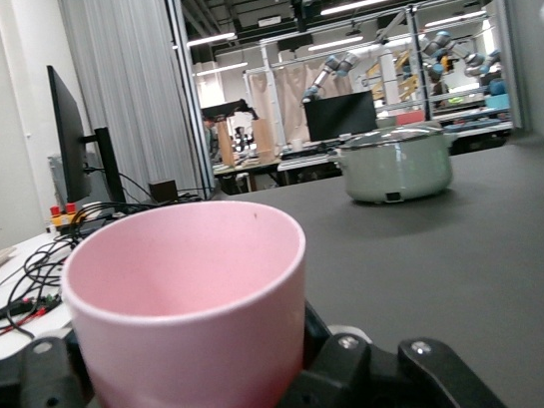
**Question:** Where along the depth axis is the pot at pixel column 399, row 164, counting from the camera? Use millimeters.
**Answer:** 824 mm.

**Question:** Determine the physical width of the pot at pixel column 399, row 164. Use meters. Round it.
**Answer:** Around 0.23 m across.

